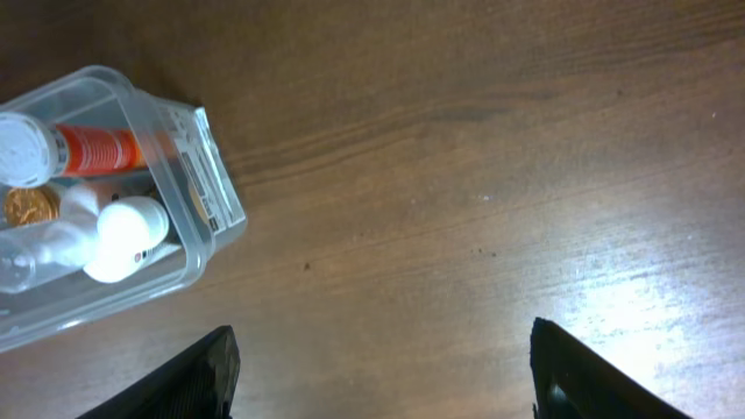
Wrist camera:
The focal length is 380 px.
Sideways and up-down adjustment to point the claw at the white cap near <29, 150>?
I'd say 15.7 centimeters to the left and 2.4 centimeters up.
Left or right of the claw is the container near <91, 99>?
Confirmed: left.
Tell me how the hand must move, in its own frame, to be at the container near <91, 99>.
In the end effector's frame, the offset from the fingertips to the container near <91, 99> is 16.4 centimeters to the left, 3.8 centimeters up and 15.3 centimeters forward.
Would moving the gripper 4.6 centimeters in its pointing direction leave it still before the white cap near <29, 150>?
yes
